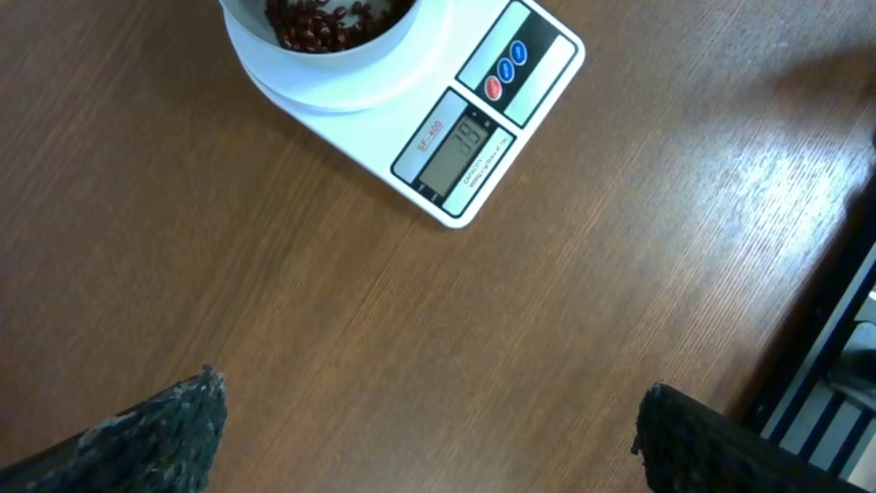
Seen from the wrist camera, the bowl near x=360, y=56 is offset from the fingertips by 0.043 metres to the left.
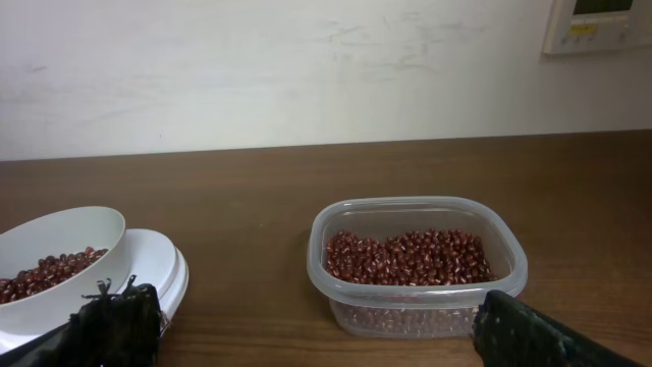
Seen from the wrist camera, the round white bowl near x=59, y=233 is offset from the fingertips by 0.254 metres to the left.
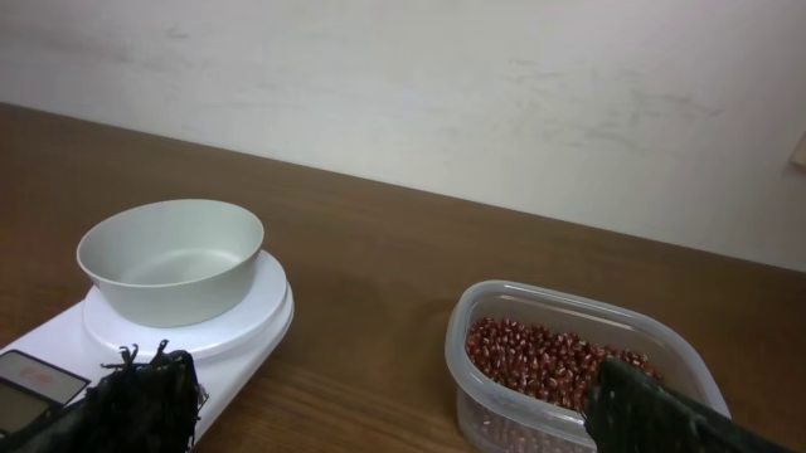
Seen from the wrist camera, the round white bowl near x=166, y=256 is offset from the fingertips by 0.197 metres to the left.
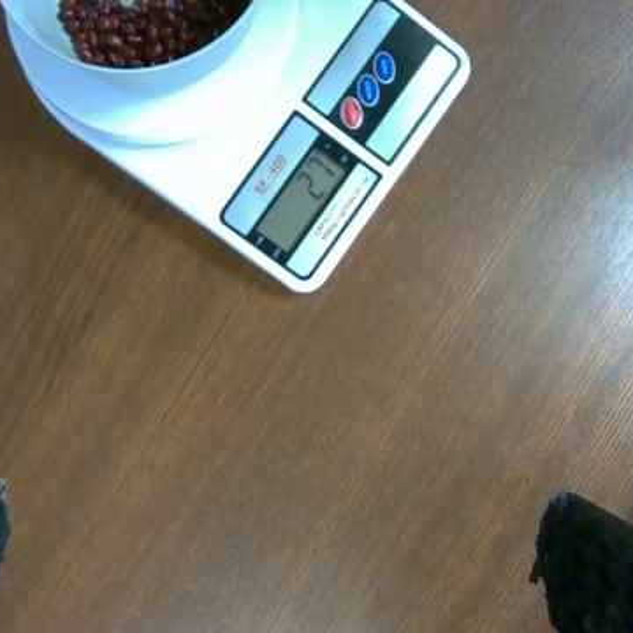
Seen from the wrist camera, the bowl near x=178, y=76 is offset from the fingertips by 0.045 metres to the left.
